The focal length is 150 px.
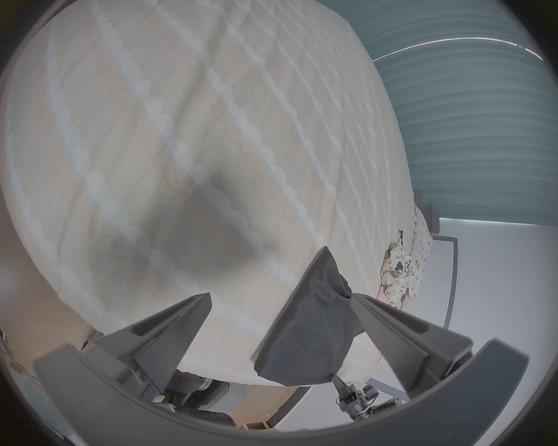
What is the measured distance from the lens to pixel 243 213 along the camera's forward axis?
156mm

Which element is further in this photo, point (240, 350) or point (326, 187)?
point (326, 187)

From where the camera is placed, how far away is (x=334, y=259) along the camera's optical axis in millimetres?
246

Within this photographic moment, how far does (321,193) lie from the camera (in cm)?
23.4

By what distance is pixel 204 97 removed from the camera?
0.118 m

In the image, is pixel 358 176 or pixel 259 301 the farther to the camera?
pixel 358 176

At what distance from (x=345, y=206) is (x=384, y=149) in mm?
392

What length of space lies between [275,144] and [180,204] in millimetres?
126

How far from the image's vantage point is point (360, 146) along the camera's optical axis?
0.324m

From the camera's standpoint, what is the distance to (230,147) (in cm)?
14.2

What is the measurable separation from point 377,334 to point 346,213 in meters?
0.251

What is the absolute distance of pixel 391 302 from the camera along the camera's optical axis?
19.55 inches

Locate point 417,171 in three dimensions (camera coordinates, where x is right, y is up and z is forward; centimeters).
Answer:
(137.4, 50.8, 116.8)

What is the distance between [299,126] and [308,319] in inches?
11.09

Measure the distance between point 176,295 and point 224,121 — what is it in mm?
174

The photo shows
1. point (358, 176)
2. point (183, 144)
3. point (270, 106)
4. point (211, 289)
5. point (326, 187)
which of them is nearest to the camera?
point (183, 144)

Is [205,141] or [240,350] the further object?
[240,350]

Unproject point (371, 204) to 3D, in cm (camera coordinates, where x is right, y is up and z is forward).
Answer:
(24.2, 4.8, 36.8)

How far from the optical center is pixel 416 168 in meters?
1.147

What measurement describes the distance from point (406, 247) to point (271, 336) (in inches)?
42.83

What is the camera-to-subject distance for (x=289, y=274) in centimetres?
20.0

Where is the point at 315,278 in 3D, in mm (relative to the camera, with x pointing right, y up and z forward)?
(52, -80, 213)

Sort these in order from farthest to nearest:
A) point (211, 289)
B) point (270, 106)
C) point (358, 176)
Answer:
1. point (358, 176)
2. point (270, 106)
3. point (211, 289)
